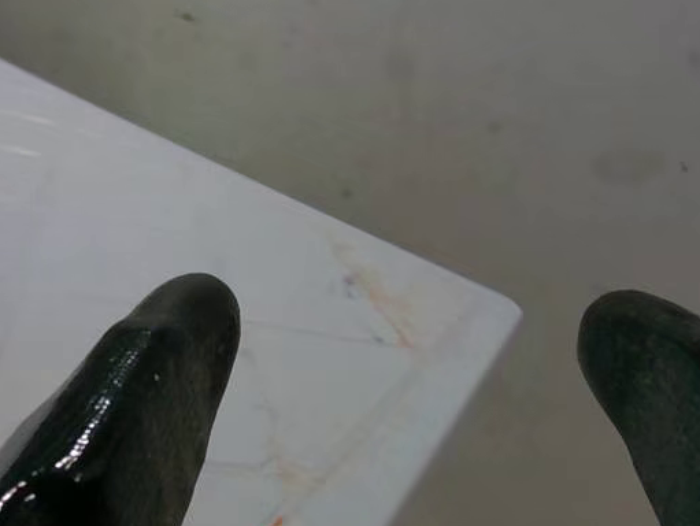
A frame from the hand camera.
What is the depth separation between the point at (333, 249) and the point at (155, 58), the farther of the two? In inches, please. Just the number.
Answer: 22.2
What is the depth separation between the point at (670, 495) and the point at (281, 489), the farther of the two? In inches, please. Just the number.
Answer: 5.9
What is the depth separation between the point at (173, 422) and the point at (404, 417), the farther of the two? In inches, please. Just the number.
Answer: 8.2
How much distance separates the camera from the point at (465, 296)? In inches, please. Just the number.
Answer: 16.6
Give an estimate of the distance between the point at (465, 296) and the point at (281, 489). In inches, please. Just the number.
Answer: 9.3
